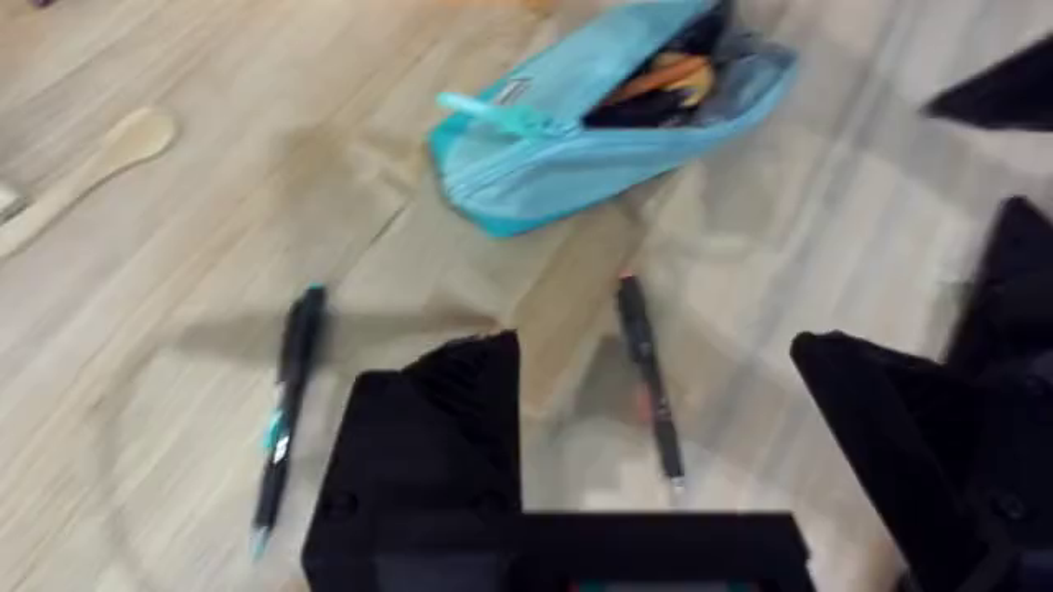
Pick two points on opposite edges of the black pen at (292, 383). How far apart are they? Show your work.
True span ≈ 14.1 cm
Endpoints: (258, 555), (312, 286)
Apparent span = sqrt((312 - 258)^2 + (555 - 286)^2) = 274 px
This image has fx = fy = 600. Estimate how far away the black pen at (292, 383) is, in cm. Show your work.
Depth = focal length * true span / apparent span = 600 * 14.1 / 274 = 30.9 cm
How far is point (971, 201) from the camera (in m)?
0.49
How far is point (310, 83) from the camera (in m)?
0.35
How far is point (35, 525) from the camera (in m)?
0.28
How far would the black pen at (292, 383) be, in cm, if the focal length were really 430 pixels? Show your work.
Depth = focal length * true span / apparent span = 430 * 14.1 / 274 = 22.1 cm
